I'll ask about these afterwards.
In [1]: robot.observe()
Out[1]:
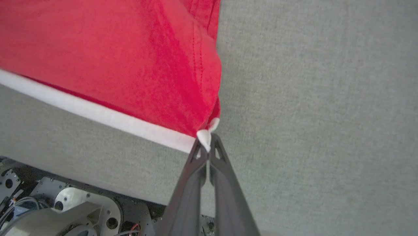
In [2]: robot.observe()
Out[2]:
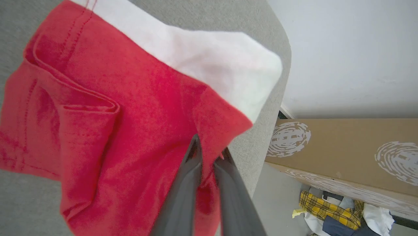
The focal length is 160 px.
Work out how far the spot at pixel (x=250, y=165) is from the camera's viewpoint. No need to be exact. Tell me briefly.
About 274 millimeters.
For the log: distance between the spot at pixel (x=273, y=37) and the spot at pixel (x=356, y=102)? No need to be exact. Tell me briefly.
It comes to 516 millimeters.
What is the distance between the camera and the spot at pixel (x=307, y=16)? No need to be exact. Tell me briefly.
Depth: 409 millimeters.
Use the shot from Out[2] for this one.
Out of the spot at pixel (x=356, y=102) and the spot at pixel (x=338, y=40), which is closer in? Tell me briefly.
The closer one is the spot at pixel (x=338, y=40).
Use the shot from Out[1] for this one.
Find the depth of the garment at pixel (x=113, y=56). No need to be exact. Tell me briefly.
139 millimeters.
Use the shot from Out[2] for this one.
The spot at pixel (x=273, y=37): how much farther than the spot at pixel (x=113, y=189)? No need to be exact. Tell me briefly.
195 millimeters more distance.
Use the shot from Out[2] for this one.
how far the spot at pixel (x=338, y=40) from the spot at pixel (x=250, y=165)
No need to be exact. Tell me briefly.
The distance is about 437 millimeters.
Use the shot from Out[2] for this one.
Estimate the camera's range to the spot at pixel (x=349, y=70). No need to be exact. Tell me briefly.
It's roughly 494 millimeters from the lens.
